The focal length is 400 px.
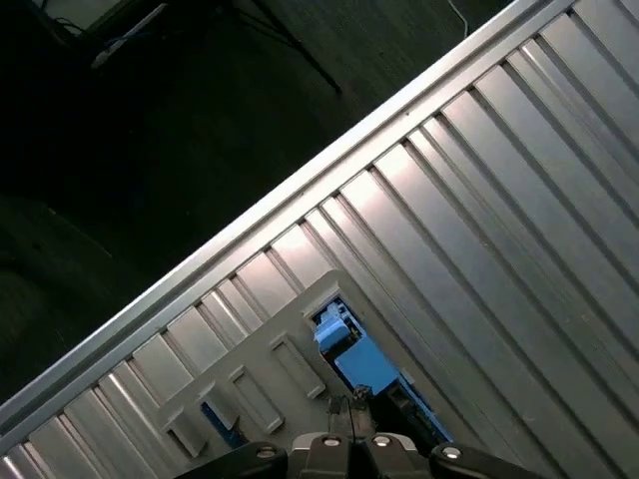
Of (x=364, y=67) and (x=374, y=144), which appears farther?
(x=364, y=67)

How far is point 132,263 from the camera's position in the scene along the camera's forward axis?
3.797ft

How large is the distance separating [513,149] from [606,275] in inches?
5.55

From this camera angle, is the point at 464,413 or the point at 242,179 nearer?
the point at 464,413

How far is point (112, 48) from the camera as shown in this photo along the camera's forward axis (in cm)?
94.0

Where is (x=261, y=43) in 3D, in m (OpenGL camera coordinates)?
(-0.174, 0.597, -1.168)

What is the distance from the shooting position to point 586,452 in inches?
13.62

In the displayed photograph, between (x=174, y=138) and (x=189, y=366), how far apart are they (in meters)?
0.97

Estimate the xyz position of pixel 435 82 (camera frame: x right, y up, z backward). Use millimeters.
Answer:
(107, 148, -361)

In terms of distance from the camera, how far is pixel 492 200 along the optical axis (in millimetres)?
354

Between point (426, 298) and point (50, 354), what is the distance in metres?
1.24

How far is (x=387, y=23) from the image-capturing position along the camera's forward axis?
116.5cm

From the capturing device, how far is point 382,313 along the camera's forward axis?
0.35m

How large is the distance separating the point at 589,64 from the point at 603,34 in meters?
0.03

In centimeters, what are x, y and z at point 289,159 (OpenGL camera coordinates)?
(-8.8, 24.6, -114.7)

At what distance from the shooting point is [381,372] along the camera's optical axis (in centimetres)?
19.4

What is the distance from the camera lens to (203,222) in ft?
3.77

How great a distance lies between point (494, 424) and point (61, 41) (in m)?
1.06

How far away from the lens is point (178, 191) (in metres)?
1.16

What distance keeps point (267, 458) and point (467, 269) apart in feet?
0.97

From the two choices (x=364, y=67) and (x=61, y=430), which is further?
(x=364, y=67)
